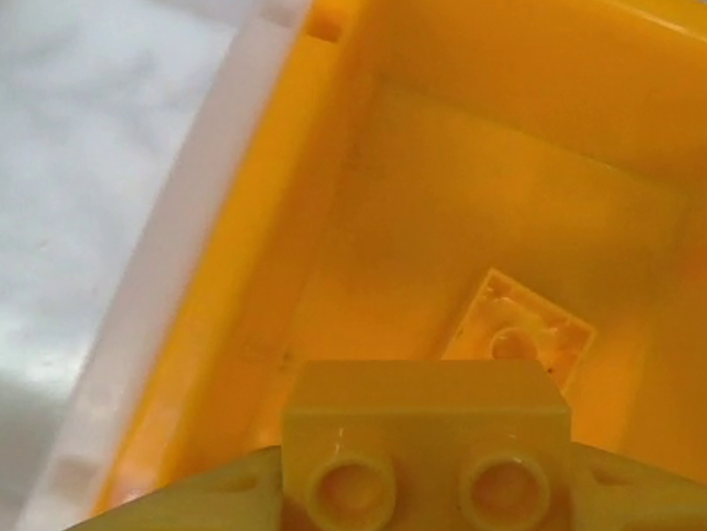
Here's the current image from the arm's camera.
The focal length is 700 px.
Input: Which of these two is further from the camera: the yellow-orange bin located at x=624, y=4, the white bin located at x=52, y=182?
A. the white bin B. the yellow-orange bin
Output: A
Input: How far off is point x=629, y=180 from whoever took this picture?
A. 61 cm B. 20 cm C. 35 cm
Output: B
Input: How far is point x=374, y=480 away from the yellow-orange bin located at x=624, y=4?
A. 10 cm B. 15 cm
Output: A
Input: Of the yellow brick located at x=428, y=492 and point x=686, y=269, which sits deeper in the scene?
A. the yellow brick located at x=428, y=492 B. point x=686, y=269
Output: B
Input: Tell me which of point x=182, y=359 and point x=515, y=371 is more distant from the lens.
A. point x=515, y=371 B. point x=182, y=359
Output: B
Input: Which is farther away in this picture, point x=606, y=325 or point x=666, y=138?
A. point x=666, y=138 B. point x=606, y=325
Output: B
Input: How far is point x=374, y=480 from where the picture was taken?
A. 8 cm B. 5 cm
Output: A
